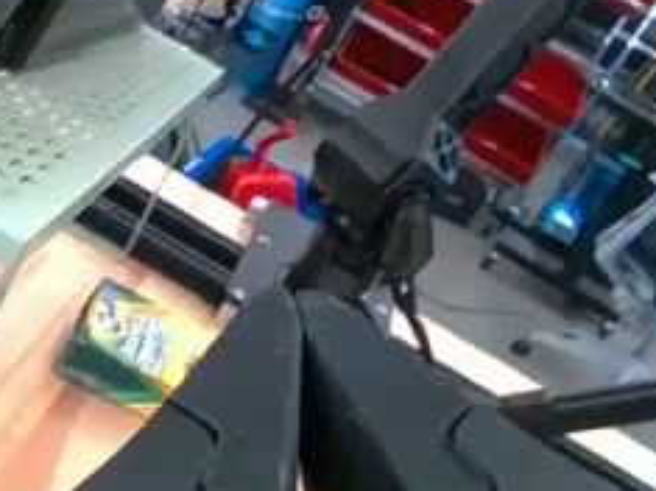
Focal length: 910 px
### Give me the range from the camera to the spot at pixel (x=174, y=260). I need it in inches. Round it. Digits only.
25

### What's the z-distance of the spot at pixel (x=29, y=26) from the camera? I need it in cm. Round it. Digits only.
36

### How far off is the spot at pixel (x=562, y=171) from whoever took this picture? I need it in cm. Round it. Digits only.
398

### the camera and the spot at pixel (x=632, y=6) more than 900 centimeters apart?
No.

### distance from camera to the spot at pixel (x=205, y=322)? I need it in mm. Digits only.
605

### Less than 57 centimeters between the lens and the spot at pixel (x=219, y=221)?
No.

